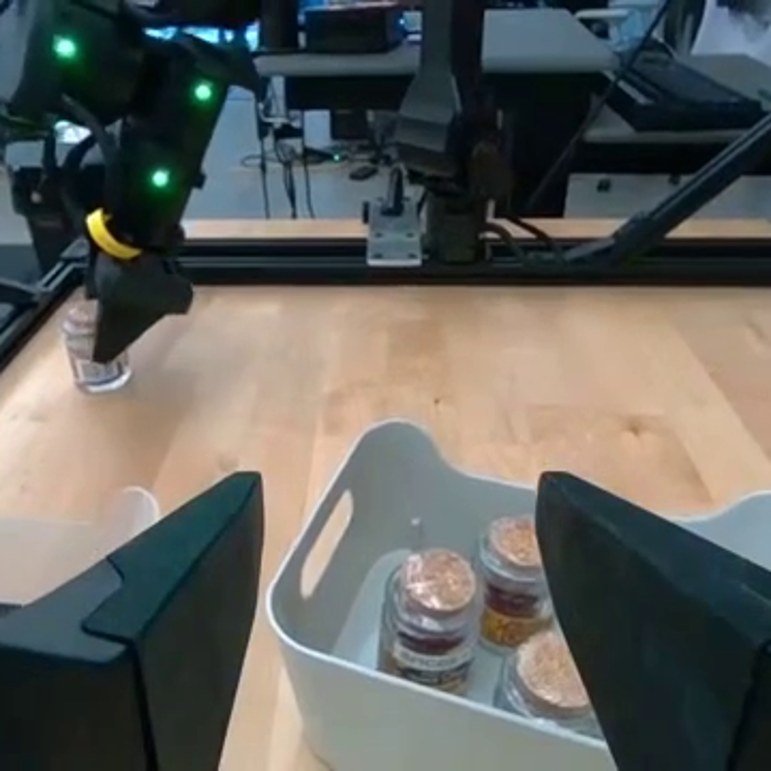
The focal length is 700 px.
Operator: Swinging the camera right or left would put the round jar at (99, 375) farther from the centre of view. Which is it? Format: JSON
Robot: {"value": "right"}
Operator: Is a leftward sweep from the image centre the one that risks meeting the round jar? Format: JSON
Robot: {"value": "yes"}
